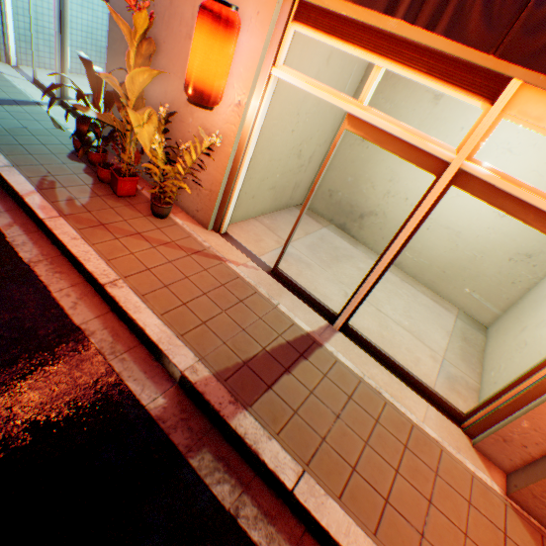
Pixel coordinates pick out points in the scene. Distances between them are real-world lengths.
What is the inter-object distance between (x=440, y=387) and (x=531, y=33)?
386 centimetres

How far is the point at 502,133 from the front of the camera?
5.11 metres

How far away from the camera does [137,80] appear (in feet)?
13.4

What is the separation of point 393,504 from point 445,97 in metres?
5.83

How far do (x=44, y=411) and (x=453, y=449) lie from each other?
4.07 metres

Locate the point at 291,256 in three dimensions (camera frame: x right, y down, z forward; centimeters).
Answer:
(30, -28, 545)

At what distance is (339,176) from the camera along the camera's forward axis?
6759mm

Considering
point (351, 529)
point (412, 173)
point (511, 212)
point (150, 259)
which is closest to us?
point (351, 529)

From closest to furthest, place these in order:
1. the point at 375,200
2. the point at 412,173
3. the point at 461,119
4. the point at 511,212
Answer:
the point at 511,212 < the point at 461,119 < the point at 412,173 < the point at 375,200

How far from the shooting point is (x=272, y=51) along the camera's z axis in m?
3.69

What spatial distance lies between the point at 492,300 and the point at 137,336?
5.99 meters

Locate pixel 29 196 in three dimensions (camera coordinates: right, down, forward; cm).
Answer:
(-330, -104, 410)

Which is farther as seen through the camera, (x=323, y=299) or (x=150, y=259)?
(x=323, y=299)

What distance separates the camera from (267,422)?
2.99 m

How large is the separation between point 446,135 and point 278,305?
4185 millimetres

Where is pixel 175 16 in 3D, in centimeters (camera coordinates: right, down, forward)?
(-133, -348, 417)

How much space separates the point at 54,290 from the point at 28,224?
4.22 feet

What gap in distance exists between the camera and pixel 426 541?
9.03ft

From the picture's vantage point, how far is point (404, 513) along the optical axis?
9.35 feet

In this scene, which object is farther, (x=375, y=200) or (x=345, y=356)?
(x=375, y=200)

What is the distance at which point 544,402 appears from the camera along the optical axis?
3204 mm

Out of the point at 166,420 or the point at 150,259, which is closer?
the point at 166,420

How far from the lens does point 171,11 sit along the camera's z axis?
4.18m
